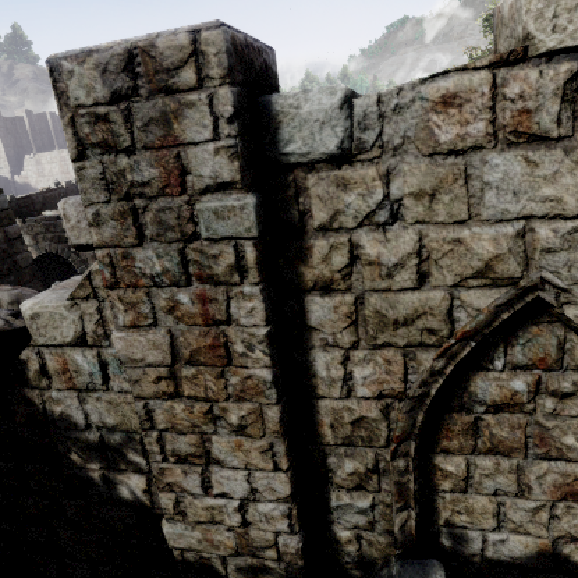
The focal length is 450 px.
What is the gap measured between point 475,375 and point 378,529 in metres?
1.71

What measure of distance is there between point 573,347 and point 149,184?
3359 mm

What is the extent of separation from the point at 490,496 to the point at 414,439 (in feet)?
3.35

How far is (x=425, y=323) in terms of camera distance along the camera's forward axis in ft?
11.1

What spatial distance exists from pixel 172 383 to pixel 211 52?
2.48m

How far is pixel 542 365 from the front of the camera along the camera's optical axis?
360cm

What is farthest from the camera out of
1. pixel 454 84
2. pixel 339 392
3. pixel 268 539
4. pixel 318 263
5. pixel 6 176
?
pixel 6 176

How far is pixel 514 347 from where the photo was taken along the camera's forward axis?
359cm

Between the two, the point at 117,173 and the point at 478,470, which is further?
the point at 478,470

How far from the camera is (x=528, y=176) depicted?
2.88 metres

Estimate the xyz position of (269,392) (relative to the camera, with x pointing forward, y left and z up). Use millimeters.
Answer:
(3470, 158, -787)

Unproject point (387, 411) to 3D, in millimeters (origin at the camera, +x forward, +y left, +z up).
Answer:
(3724, -797, -991)

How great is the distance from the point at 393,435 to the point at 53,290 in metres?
3.44

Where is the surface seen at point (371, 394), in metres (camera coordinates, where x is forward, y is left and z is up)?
(3.70, -0.66, -0.85)

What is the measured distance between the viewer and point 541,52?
261 centimetres

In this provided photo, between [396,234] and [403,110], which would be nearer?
[403,110]

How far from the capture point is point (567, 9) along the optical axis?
98.4 inches

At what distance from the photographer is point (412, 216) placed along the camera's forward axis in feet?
10.2

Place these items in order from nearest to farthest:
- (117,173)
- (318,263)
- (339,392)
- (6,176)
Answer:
(117,173), (318,263), (339,392), (6,176)

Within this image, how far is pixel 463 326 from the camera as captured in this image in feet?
10.9

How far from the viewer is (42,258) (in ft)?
67.3

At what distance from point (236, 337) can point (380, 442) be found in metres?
1.57

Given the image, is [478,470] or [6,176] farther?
[6,176]
